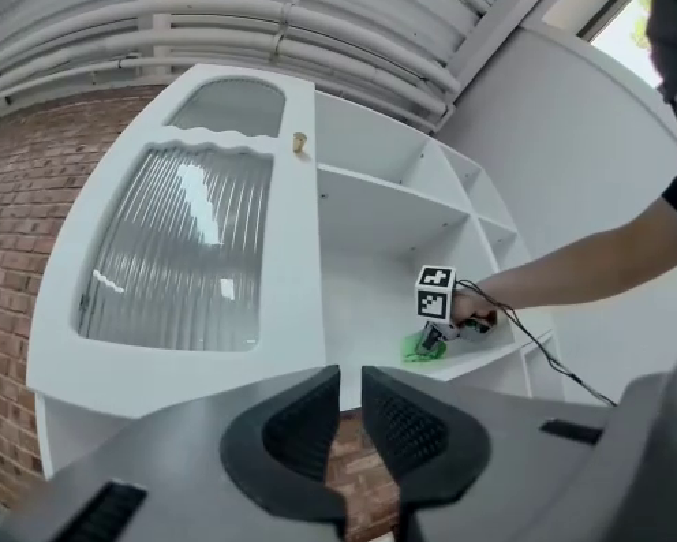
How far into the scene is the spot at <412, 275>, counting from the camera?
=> That's 61 centimetres.
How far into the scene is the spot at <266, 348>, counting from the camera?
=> That's 17 centimetres.
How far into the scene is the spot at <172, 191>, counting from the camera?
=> That's 19 centimetres.
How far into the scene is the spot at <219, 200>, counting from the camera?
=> That's 21 centimetres.
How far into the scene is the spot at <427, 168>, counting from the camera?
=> That's 58 centimetres.
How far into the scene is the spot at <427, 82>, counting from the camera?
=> That's 106 centimetres.
